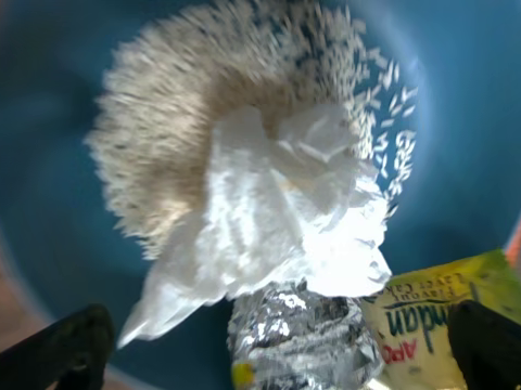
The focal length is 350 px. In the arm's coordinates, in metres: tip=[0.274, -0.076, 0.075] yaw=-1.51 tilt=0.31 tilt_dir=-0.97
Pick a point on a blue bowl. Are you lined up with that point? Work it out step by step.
Blue bowl: pixel (468, 42)
Spot straight below the gripper: (257, 270)
Offset right in the image ≈ 0.102 m
Offset up in the image ≈ 0.080 m
Image right, in the arm's axes = (cos(yaw), sin(yaw)) = (cos(-1.51), sin(-1.51)) = (0.061, -0.998)
Image up, in the arm's axes = (-sin(yaw), cos(yaw)) = (0.998, 0.061)
Move = offset right × image right + offset up × image up = 0.102 × (0.061, -0.998) + 0.080 × (0.998, 0.061) = (0.086, -0.097) m
Target = tip + move = (0.274, -0.076) + (0.086, -0.097) = (0.360, -0.173) m
Length of the move = √(0.086² + (-0.097)²) = 0.130 m
Lined up (within 0.02 m)? 0.130 ≥ 0.02, so no
